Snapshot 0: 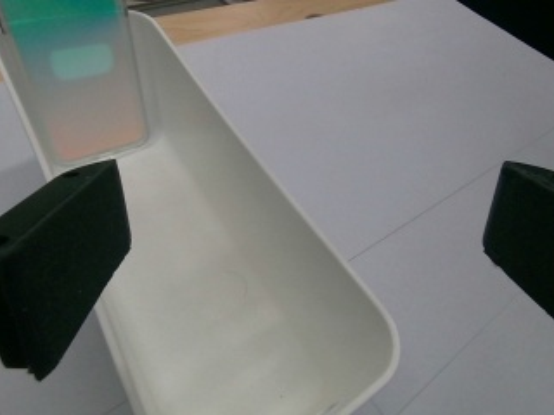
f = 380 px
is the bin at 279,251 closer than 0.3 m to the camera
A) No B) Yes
B
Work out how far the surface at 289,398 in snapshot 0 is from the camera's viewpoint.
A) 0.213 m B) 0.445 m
A
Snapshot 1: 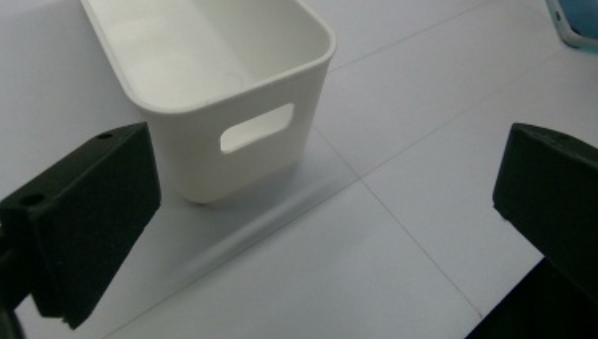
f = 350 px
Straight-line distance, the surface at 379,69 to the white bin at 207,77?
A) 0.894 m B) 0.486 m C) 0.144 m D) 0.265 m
C
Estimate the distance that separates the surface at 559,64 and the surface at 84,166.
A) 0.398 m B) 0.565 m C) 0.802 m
A
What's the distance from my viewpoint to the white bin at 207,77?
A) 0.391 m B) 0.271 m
B
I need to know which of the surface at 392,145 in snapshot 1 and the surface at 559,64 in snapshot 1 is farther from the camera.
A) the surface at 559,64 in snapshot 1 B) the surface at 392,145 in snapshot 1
A
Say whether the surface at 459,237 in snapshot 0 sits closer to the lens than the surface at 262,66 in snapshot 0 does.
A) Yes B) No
A
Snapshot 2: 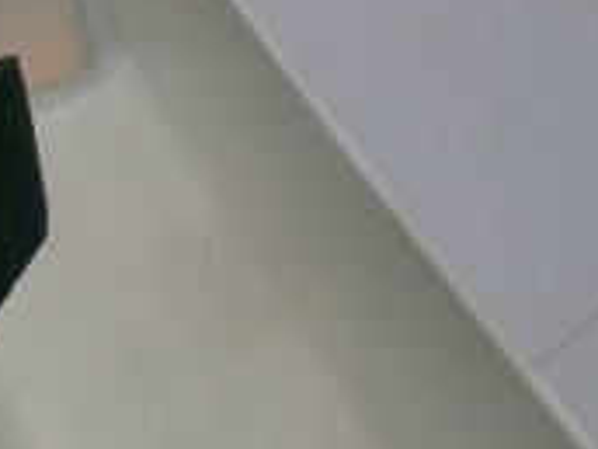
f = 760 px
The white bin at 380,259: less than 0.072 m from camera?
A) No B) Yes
A
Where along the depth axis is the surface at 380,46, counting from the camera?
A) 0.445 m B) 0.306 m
B
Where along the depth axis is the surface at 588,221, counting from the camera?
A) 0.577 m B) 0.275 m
B
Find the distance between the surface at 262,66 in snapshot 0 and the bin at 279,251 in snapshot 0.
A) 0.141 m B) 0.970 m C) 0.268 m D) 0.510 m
C
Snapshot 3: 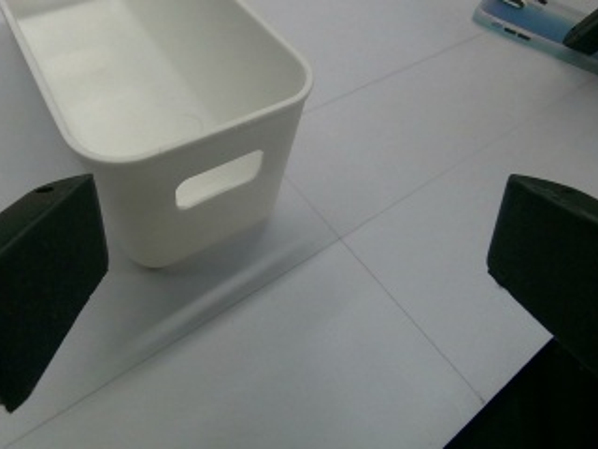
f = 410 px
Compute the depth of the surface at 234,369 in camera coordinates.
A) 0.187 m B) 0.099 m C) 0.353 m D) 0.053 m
A
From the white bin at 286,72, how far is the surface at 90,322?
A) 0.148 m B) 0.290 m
A
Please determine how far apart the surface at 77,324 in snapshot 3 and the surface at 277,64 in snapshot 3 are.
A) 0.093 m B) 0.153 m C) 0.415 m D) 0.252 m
B
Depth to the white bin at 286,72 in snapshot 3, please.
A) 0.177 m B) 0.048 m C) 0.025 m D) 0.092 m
A
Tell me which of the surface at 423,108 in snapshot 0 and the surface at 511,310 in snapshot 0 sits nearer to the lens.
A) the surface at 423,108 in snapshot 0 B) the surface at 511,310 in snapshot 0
B
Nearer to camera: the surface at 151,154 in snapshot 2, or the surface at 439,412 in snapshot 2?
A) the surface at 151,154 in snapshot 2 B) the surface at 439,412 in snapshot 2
B
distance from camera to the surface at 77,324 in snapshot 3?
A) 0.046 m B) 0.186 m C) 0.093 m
B
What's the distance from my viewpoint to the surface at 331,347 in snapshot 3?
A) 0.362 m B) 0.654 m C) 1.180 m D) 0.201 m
D
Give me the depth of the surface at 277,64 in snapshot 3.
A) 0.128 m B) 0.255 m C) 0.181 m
C
